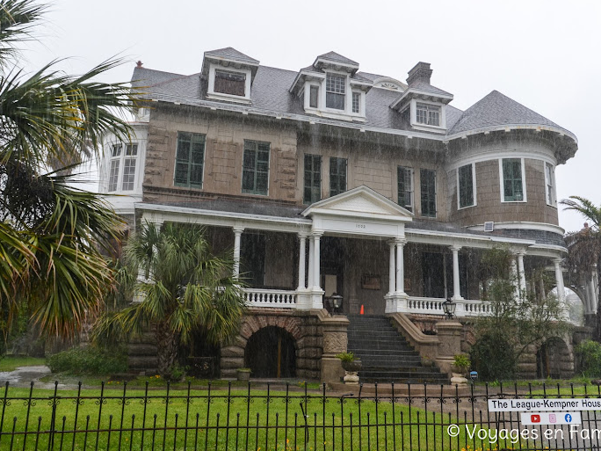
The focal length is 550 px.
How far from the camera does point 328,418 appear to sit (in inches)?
387

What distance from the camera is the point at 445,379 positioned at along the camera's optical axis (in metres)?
15.7

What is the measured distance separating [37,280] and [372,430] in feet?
18.9

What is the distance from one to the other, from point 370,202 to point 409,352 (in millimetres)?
5615

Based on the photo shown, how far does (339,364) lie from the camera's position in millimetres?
15263

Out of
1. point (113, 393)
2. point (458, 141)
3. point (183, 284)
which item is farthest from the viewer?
point (458, 141)

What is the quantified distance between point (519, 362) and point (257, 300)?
30.7 ft

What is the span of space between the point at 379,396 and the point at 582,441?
181 inches

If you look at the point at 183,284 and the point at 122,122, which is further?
the point at 183,284

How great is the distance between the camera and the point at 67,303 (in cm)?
670

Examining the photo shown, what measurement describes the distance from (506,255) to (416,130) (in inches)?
329

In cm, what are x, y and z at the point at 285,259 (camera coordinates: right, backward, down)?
(-61, -2181, 135)

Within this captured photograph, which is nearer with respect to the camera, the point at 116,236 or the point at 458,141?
the point at 116,236

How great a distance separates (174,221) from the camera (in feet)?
60.0

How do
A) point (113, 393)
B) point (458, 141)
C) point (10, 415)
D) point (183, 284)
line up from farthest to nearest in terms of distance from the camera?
point (458, 141)
point (183, 284)
point (113, 393)
point (10, 415)

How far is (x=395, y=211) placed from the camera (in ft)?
65.7

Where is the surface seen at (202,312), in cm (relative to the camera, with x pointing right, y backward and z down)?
(-243, -1373, 216)

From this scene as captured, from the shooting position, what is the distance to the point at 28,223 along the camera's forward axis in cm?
762

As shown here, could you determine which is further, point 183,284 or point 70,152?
point 183,284

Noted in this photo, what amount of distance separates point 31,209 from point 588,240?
80.4 feet

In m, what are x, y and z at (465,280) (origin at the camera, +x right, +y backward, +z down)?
(7.16, -24.07, 2.37)

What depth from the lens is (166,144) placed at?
21.6 metres

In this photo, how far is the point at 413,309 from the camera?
19.8 metres
